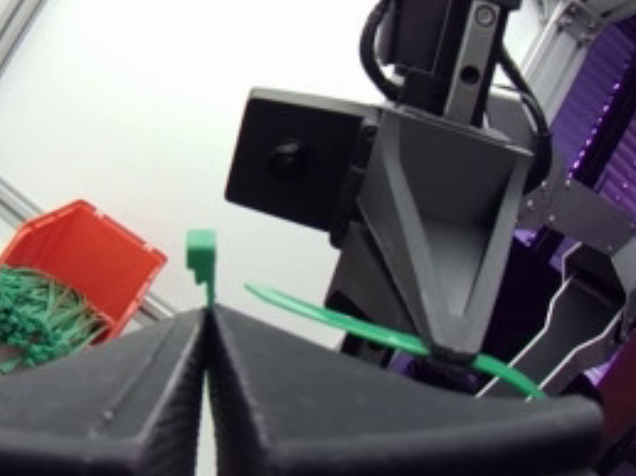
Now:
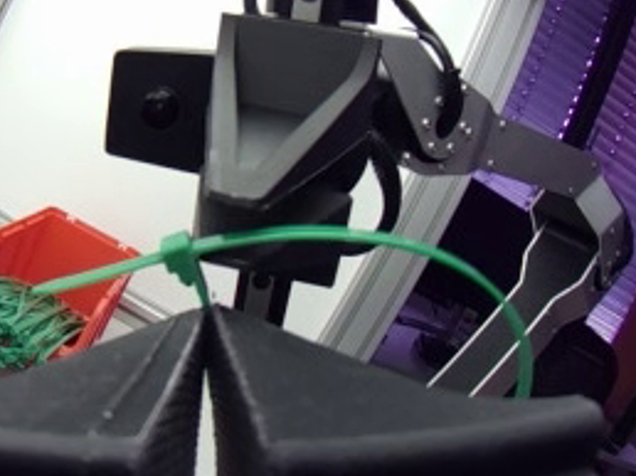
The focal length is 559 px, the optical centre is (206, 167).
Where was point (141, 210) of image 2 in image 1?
[168, 212]
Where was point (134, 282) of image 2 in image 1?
[156, 284]
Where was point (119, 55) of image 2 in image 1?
[252, 101]
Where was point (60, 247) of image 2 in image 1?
[87, 243]
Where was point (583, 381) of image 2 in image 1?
hidden
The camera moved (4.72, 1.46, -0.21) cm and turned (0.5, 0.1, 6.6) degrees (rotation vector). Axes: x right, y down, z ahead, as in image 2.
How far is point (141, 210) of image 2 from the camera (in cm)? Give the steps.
Same point in image 1: (168, 212)
Lens distortion: small
Corrected for the turn = (168, 212) rotated by (-0.5, -0.1, -6.6) degrees = (173, 221)
Disparity in x = 173 - 141 = 32 px
Pixels from centre = 173 - 206 = -33 px
Depth = (focal length · move right - pixels from centre · move ahead) / disparity = (559 · 4.72 - (-33) · (-0.21)) / 32 = (2638.48 - 6.93) / 32 = 2631.55 / 32 = 82.2 cm
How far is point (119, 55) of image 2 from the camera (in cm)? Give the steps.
Same point in image 1: (252, 101)
Lens distortion: small
Corrected for the turn = (252, 101) rotated by (-0.5, -0.1, -6.6) degrees = (243, 101)
Disparity in x = 243 - 119 = 124 px
Pixels from centre = 243 - 206 = 37 px
Depth = (focal length · move right - pixels from centre · move ahead) / disparity = (559 · 4.72 - 37 · (-0.21)) / 124 = (2638.48 - (-7.77)) / 124 = 2646.25 / 124 = 21.3 cm
